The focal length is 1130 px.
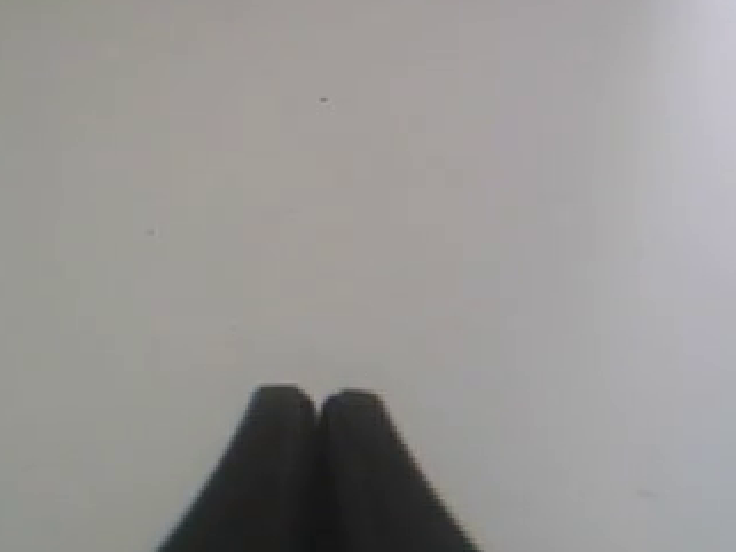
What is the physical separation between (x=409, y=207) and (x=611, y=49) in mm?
151

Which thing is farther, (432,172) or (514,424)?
(432,172)

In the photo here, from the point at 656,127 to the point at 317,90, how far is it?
0.443ft

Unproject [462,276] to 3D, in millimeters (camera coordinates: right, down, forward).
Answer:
(31, 0, 374)

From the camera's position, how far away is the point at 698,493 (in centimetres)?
31.7

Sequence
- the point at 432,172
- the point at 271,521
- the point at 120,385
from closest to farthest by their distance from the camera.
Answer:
the point at 271,521 < the point at 120,385 < the point at 432,172

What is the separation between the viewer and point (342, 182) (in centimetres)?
40.6

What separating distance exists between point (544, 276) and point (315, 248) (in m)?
0.076

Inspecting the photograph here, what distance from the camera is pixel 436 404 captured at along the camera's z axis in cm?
33.2

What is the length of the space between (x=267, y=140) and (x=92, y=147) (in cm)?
6.4

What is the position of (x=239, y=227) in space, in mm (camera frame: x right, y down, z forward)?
(-44, -16, 383)

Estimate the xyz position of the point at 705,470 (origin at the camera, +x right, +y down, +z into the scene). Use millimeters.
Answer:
(92, 53, 324)

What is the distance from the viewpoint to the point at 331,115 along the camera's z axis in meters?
0.437

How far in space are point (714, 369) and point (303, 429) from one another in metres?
0.270

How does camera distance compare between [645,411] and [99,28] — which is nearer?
[645,411]

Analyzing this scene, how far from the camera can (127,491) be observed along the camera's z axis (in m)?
0.300

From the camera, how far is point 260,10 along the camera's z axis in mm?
494

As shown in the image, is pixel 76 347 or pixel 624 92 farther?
pixel 624 92

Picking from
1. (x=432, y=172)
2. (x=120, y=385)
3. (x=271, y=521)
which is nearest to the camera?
(x=271, y=521)

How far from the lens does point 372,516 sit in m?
0.092

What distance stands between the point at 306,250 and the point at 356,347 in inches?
1.81

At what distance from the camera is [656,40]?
0.503 meters

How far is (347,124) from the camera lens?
433mm
